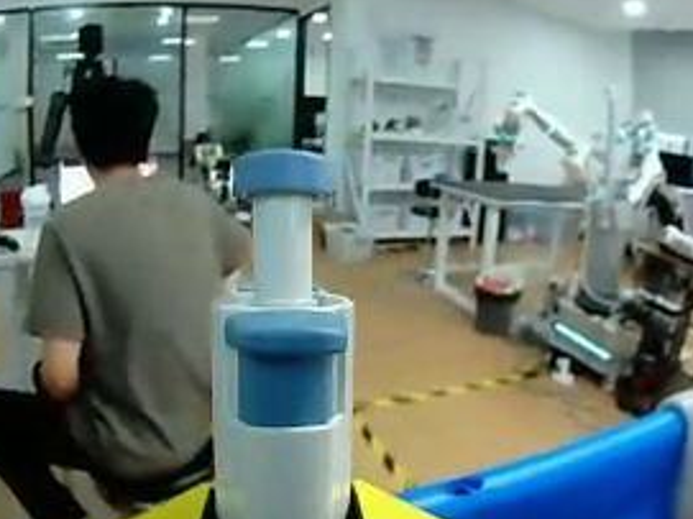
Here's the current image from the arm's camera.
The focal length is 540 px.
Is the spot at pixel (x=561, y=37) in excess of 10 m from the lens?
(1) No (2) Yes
(1) No
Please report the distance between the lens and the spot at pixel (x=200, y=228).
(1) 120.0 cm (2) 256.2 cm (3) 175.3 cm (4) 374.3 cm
(1) 120.0 cm
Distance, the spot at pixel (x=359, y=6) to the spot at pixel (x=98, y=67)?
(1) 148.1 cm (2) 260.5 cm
(2) 260.5 cm
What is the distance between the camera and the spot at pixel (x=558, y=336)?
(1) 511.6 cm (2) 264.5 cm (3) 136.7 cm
(2) 264.5 cm
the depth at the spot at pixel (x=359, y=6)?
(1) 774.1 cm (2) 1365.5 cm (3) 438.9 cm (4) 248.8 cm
(3) 438.9 cm
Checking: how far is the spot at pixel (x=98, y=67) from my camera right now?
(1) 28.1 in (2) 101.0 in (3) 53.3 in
(2) 101.0 in
